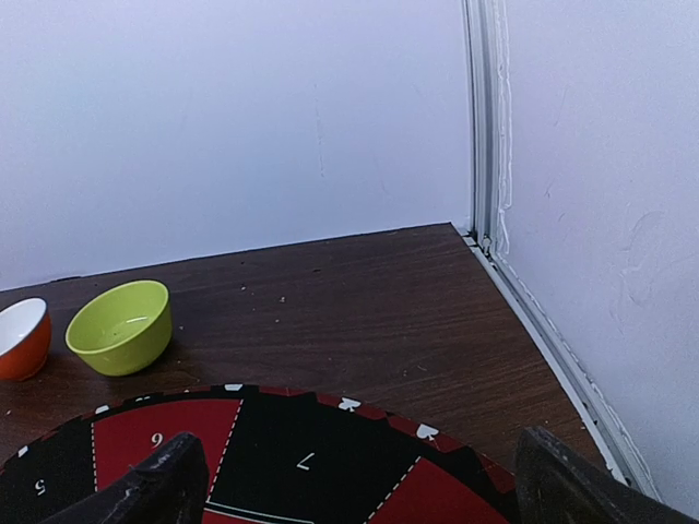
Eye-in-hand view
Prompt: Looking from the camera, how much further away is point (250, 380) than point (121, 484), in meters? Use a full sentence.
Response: Relative to the camera, point (250, 380) is deeper than point (121, 484) by 0.222 m.

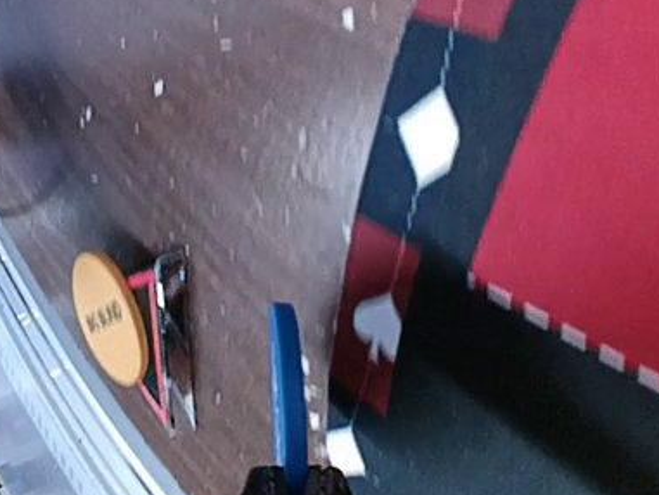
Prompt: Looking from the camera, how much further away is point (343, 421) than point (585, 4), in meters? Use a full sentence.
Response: Relative to the camera, point (343, 421) is deeper than point (585, 4) by 0.063 m.

